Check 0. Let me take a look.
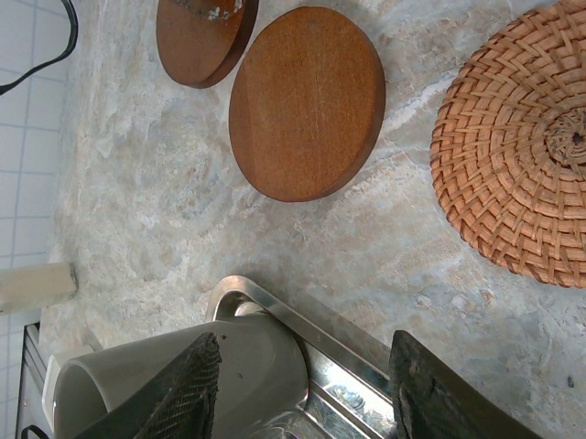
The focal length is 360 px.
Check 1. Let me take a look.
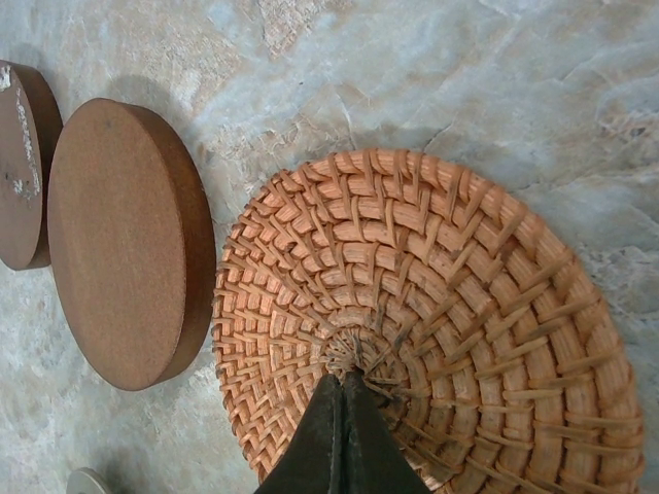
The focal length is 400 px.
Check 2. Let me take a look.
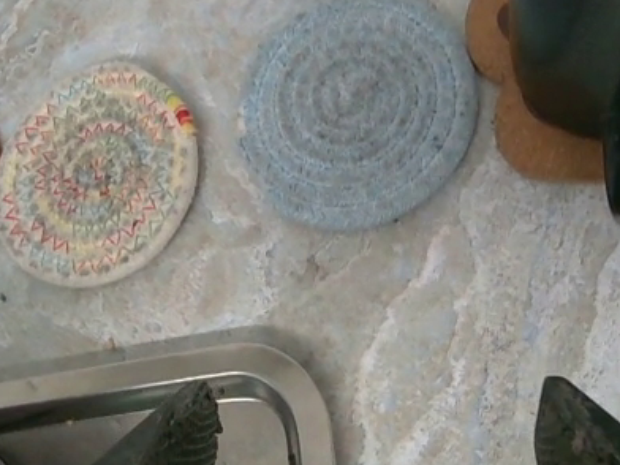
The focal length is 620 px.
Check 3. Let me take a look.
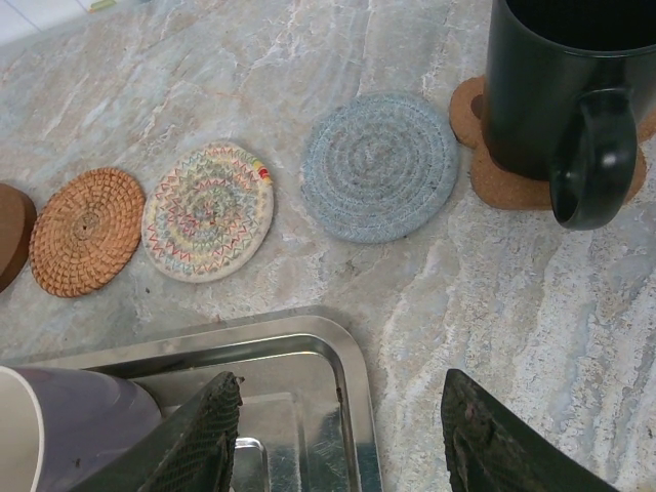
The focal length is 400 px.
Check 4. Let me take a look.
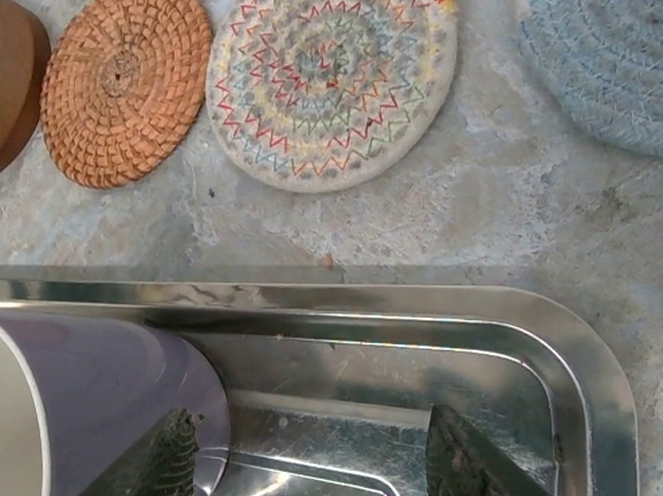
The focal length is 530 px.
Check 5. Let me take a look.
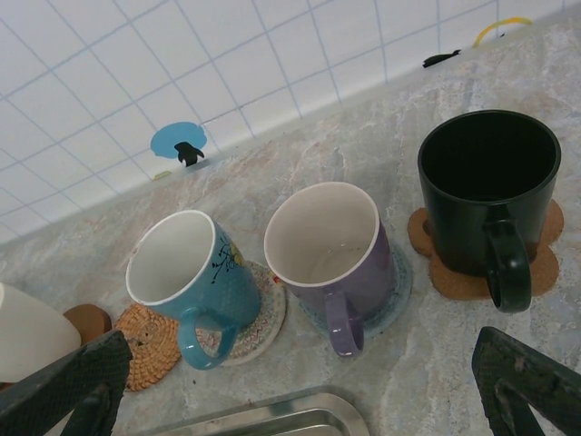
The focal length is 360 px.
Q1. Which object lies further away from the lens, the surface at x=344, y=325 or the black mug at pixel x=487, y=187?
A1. black mug at pixel x=487, y=187

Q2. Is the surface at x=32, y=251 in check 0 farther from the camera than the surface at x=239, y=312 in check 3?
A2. yes

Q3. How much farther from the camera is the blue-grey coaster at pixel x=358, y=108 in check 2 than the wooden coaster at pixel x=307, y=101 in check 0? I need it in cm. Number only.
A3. 5.6

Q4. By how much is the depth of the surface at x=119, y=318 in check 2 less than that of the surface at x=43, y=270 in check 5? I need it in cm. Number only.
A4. 25.7

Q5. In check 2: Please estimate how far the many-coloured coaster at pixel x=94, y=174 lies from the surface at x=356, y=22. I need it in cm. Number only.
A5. 13.7

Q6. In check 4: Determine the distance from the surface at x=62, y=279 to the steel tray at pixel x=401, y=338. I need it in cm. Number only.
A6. 17.0

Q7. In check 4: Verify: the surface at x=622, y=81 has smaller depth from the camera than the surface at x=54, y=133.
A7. yes

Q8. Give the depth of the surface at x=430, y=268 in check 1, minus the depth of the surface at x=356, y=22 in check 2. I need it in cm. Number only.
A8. -18.5

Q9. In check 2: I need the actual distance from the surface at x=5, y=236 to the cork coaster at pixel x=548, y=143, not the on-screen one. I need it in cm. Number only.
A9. 24.1

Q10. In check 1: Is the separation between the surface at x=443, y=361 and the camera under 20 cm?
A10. yes

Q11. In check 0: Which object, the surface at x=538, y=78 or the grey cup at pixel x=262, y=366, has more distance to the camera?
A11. grey cup at pixel x=262, y=366

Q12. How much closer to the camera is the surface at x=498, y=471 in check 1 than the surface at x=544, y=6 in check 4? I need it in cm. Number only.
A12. 9.6

